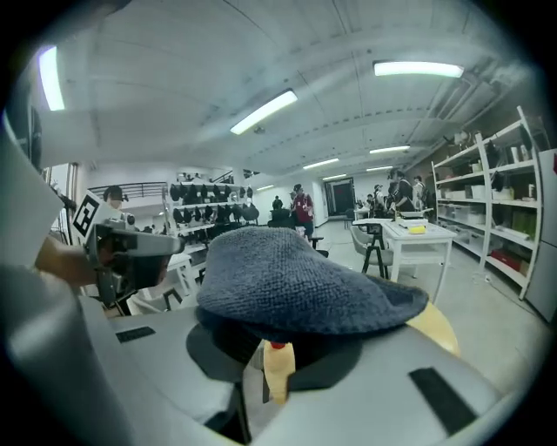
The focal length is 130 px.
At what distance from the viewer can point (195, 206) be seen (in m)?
2.188

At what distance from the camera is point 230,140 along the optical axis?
8.840 ft

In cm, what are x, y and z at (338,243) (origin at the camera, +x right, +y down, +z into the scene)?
(172.1, 45.2, 358.1)

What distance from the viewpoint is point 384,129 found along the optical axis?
243.8 centimetres

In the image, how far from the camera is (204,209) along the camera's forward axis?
239.0 cm

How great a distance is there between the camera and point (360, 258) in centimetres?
239.7

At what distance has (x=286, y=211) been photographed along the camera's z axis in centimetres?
205.6

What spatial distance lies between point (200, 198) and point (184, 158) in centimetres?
128.7

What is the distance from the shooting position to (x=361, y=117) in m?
2.093

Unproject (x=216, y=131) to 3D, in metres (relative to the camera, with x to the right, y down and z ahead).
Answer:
(-1.282, -1.981, 2.211)

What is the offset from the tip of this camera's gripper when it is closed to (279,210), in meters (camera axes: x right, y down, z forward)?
(0.022, -0.313, 1.870)

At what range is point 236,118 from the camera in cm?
199.4

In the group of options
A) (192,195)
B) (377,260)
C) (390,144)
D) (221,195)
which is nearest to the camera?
(377,260)

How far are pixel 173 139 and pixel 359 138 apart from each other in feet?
15.379

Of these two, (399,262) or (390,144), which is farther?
(390,144)

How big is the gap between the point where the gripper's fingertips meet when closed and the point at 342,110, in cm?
324.4

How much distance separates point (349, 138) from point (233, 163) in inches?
137.03

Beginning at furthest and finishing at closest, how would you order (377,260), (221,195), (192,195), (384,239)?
1. (221,195)
2. (192,195)
3. (384,239)
4. (377,260)

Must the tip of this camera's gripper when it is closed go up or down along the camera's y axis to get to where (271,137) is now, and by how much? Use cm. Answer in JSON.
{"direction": "up", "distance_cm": 228.1}

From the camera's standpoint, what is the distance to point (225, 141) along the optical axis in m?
2.690

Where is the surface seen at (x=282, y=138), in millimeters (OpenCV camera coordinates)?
(92, -2276, 3021)

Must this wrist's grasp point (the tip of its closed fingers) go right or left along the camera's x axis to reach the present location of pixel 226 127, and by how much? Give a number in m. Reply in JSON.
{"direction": "left", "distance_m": 1.038}

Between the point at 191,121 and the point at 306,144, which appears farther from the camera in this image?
the point at 306,144

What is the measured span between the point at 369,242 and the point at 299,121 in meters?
2.680

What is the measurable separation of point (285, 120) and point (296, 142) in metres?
0.859

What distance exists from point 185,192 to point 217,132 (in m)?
1.412

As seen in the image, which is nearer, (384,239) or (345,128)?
(384,239)
